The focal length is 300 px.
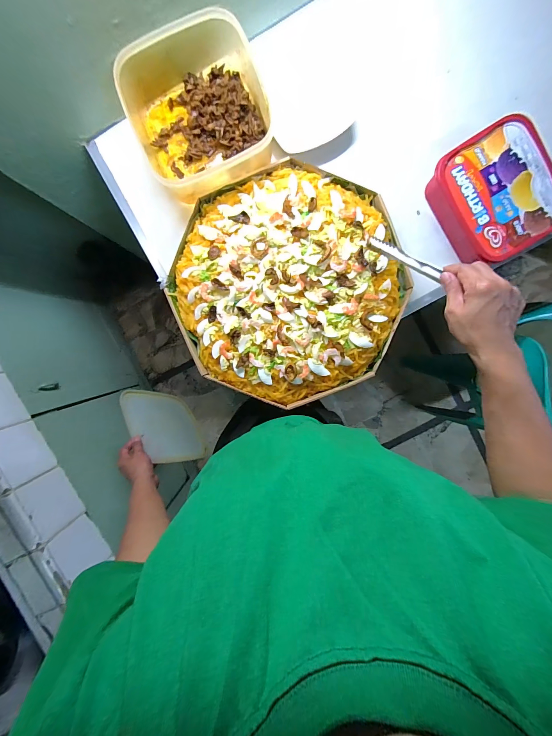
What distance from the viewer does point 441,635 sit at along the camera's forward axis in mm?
160

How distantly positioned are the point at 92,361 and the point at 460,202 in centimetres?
119.1

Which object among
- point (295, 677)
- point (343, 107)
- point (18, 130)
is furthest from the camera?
point (343, 107)

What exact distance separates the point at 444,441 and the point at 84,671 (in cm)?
140.0

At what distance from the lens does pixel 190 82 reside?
0.516m

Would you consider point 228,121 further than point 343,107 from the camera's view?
No

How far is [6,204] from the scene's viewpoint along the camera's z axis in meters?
0.844

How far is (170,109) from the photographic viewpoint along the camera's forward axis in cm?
53.4

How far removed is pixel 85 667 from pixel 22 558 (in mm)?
534

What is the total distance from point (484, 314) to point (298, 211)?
0.331m

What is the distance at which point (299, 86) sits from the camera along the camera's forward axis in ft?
1.950

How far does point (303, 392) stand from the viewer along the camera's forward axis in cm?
55.5

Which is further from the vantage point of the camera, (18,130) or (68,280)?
(68,280)

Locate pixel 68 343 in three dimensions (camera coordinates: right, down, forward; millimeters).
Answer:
(-698, -84, 1003)

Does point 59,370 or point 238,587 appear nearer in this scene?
point 238,587

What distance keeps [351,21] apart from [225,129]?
1.003 ft

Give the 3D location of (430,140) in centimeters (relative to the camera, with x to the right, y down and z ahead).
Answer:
(33.4, -49.1, 64.3)

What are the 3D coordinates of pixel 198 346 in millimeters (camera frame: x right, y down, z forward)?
(-143, -40, 547)

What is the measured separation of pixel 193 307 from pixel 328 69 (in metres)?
0.544

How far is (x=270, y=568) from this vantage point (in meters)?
0.200

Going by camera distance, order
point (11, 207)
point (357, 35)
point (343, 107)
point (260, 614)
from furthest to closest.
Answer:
point (11, 207)
point (343, 107)
point (357, 35)
point (260, 614)

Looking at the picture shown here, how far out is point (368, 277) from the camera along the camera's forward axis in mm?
514

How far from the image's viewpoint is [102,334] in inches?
46.23
